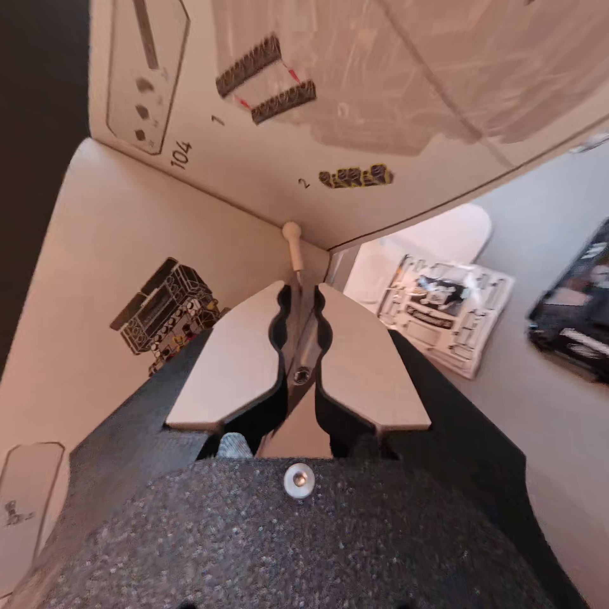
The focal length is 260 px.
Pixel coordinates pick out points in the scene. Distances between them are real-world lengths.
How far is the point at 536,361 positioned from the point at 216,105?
278 mm

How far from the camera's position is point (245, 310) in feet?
0.34

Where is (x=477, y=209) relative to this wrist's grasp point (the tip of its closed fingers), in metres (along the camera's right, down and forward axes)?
(0.177, -0.087, 0.116)

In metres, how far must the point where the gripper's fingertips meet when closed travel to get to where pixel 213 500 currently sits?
0.11

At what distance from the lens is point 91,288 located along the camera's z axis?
9.7cm

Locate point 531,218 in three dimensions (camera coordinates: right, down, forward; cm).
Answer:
(20.6, -7.8, 23.2)

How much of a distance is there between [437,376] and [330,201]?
0.08 m

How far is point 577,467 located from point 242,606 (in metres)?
0.27

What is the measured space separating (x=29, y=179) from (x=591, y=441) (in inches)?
13.93

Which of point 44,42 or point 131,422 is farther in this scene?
point 44,42

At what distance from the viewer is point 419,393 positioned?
71 mm

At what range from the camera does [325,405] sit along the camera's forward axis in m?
0.07

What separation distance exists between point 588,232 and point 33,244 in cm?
35.2

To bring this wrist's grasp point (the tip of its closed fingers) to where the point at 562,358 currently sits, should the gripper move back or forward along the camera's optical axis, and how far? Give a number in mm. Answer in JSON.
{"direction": "forward", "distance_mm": 58}

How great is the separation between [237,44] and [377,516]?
10.7 centimetres

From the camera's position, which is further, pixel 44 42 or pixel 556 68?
pixel 44 42

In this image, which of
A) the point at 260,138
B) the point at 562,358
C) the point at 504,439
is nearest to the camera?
the point at 504,439

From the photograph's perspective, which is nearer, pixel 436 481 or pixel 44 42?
pixel 436 481

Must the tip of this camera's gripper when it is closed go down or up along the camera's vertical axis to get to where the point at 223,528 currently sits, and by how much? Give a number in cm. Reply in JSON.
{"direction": "down", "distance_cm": 4.7}

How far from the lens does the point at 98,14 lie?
0.229ft

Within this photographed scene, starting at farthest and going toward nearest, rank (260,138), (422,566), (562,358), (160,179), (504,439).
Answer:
(562,358)
(160,179)
(260,138)
(504,439)
(422,566)

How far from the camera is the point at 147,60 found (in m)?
0.07

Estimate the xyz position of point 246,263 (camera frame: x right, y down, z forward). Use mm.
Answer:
(-29, -21, 127)

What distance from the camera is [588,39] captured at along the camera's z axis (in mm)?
47

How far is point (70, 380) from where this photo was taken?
9.8 cm

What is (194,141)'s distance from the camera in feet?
0.31

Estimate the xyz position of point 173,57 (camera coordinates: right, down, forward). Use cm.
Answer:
(-3.7, -7.0, 7.2)
